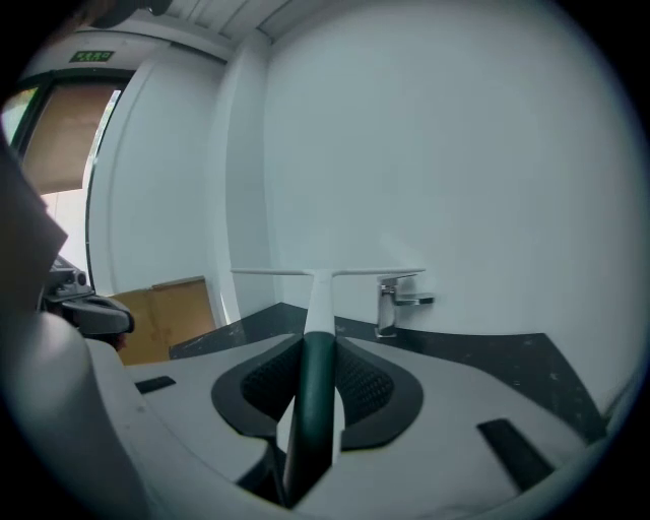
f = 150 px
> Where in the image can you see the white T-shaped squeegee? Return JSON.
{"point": [317, 306]}
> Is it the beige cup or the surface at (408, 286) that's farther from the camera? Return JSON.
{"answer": null}
